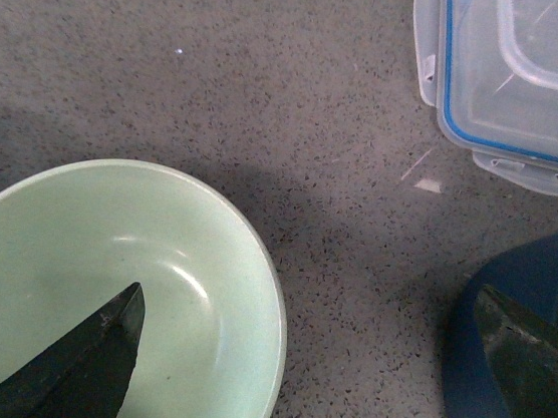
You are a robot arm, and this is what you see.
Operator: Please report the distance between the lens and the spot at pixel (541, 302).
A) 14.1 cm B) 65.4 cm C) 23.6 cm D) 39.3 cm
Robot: A
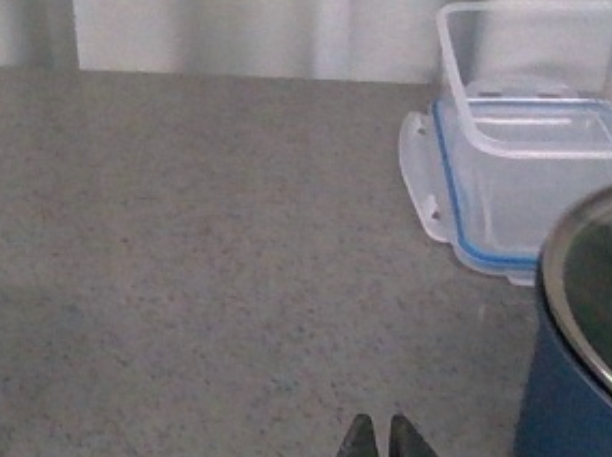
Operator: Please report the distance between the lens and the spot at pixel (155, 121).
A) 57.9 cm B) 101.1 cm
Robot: A
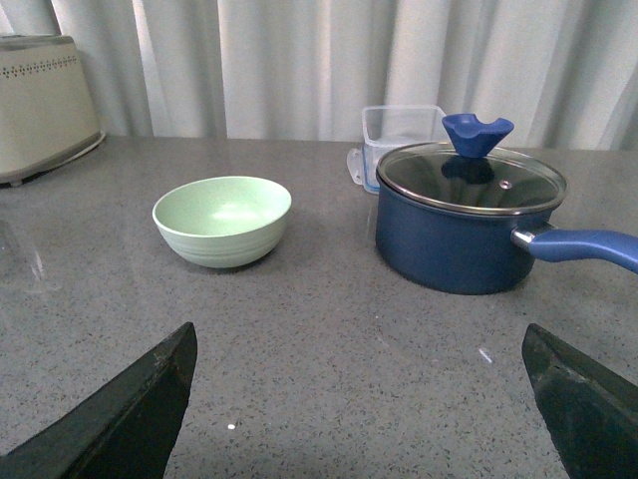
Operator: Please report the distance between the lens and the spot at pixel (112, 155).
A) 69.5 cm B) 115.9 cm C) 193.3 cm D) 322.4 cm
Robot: A
